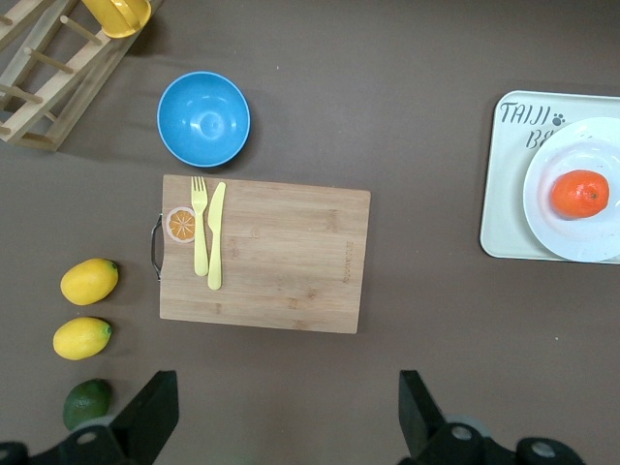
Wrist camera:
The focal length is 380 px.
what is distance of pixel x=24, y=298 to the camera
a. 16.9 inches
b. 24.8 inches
b
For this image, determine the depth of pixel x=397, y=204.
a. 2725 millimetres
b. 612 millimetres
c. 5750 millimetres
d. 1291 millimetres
b
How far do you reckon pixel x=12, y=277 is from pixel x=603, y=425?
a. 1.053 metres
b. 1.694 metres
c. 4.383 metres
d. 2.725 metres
a
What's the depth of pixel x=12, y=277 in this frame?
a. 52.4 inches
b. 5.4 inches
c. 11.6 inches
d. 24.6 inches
d
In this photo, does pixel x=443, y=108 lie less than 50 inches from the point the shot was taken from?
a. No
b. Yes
b
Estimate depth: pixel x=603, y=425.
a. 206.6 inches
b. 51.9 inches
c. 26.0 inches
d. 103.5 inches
c
